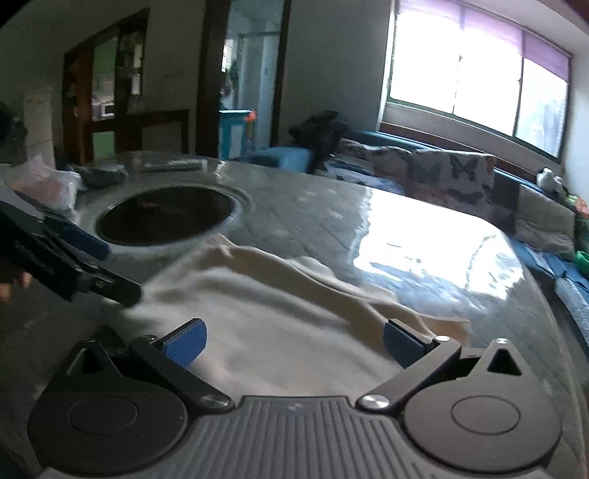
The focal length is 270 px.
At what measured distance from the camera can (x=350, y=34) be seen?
1496mm

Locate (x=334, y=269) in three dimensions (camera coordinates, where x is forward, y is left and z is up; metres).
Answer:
(0.293, -0.043, -0.014)

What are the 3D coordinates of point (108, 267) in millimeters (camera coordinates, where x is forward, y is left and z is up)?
(254, 208, -13)

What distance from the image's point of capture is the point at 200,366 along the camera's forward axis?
15.4 cm

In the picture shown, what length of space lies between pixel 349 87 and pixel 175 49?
5.691 feet

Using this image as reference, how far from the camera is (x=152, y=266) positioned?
0.266 meters

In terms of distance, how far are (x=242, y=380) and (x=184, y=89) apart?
2705mm

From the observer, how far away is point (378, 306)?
20.8 cm

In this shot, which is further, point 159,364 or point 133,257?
point 133,257

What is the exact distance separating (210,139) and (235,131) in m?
0.841

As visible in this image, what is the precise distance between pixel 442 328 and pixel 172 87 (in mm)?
2838

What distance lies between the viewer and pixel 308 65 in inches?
67.32

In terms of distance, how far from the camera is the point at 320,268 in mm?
261

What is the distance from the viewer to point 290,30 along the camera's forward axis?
5.236 ft

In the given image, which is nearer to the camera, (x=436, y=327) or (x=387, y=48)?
(x=436, y=327)

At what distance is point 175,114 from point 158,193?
2.189m

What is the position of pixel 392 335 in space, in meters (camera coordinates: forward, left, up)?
(0.116, -0.045, -0.036)

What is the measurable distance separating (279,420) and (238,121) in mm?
3598

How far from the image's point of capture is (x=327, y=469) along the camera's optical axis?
0.040 metres

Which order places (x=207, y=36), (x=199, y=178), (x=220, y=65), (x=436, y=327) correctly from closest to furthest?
1. (x=436, y=327)
2. (x=199, y=178)
3. (x=207, y=36)
4. (x=220, y=65)

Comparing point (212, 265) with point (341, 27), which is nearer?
point (212, 265)

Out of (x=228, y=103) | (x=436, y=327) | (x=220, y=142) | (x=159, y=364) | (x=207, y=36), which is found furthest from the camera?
(x=228, y=103)

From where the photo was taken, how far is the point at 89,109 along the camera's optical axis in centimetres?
292.0
